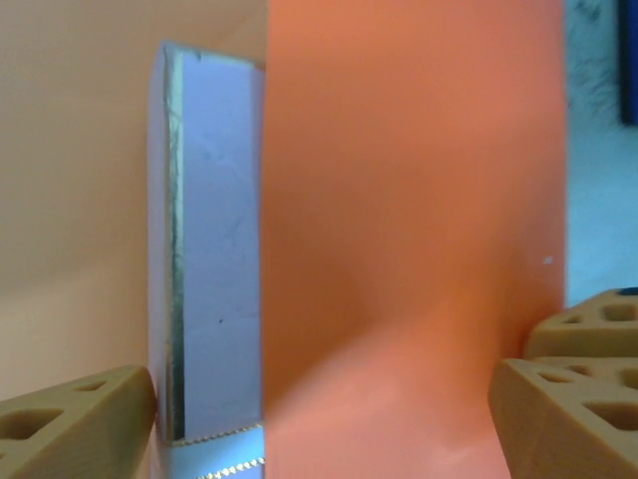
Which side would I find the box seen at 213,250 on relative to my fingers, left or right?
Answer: Left, judging by the image.
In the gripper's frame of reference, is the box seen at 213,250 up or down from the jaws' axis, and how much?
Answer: It's 3.0 cm up in the gripper's frame.
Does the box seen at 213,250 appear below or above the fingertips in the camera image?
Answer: The box seen at 213,250 appears above the fingertips in the camera image.
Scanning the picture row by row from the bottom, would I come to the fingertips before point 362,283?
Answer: Yes.
